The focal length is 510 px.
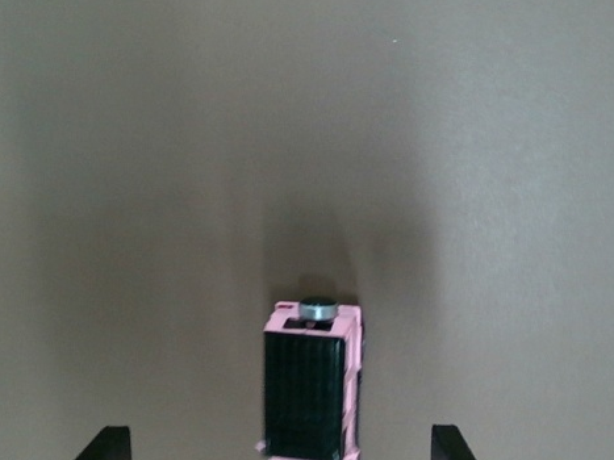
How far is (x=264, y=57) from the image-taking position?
29.3cm

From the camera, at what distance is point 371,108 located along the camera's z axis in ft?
0.931

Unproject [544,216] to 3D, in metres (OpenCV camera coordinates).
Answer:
(0.128, -0.007, 0.271)

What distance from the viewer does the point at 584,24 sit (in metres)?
0.257

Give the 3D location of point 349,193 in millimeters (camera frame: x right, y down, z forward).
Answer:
(24, -21, 292)

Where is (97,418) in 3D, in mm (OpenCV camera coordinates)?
(-142, 128, 343)

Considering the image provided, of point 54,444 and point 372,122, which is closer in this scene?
point 372,122

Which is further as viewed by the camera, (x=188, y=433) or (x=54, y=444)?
(x=54, y=444)

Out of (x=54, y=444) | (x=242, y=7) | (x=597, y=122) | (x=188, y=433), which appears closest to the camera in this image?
(x=597, y=122)

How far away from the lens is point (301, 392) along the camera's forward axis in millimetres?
257

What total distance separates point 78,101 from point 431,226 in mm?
228

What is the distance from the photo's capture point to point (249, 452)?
32.4 centimetres

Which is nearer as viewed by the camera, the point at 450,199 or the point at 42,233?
the point at 450,199

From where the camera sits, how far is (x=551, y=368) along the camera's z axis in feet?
0.917

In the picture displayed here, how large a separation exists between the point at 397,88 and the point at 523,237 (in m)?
0.106

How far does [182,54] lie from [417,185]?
0.157m

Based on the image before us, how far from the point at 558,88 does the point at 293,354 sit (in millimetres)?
193

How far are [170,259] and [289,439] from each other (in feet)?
0.430

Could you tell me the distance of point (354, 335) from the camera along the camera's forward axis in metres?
0.270

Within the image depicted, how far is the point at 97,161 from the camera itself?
32.1 cm

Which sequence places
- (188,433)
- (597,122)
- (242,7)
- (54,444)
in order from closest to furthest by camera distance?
1. (597,122)
2. (242,7)
3. (188,433)
4. (54,444)

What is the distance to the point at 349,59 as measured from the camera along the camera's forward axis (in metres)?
0.283

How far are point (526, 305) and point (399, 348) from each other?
2.96 inches
